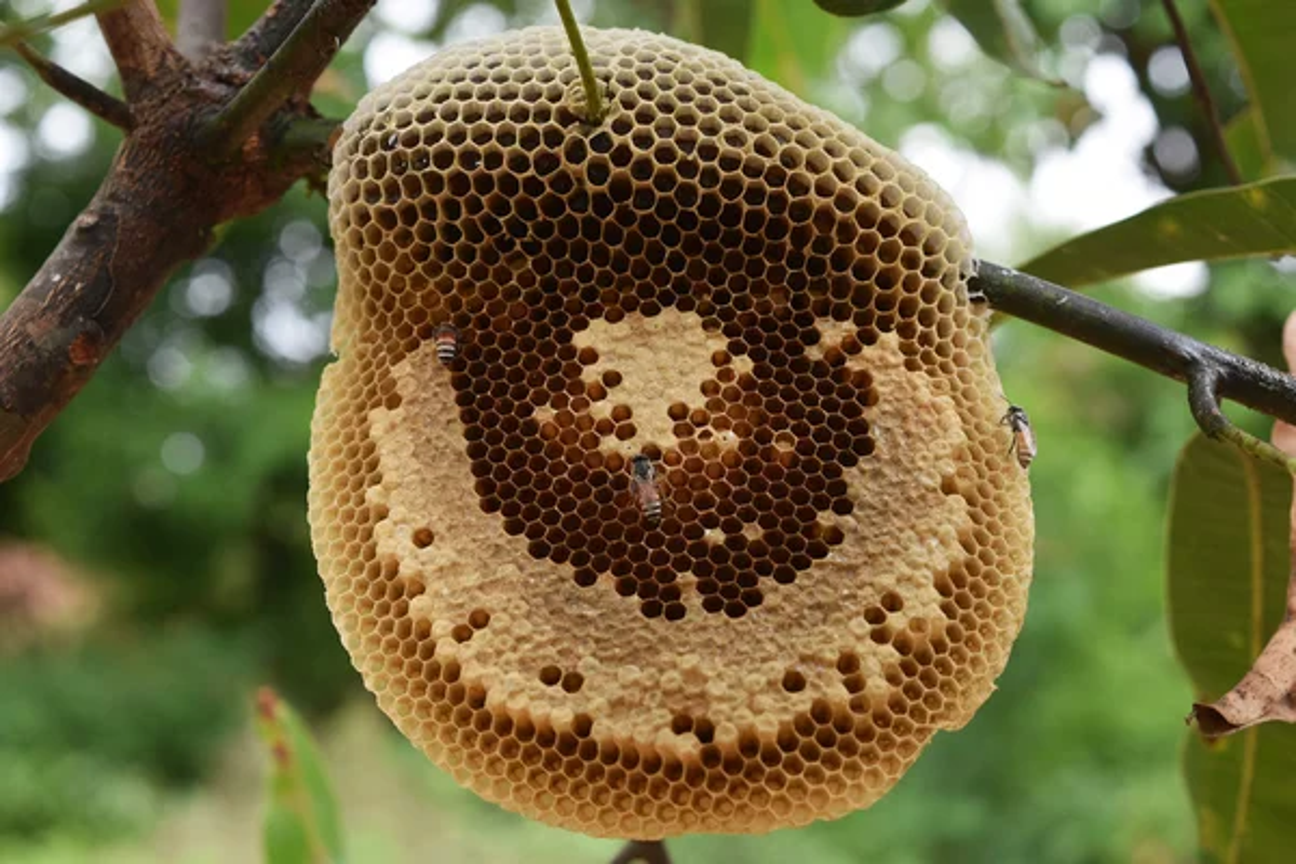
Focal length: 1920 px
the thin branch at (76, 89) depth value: 276mm
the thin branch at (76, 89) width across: 3mm
